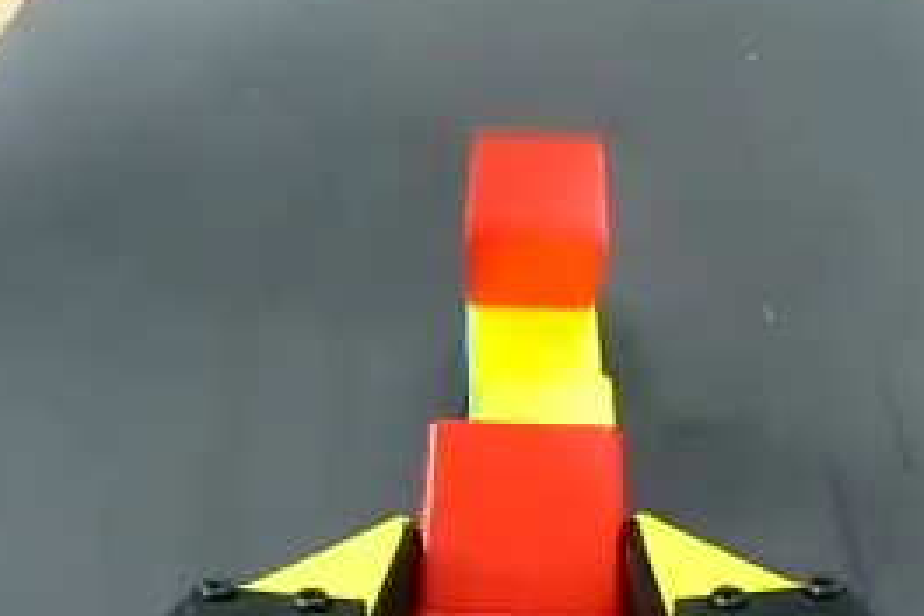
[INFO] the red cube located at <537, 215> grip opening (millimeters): 30
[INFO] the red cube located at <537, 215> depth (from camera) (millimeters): 158
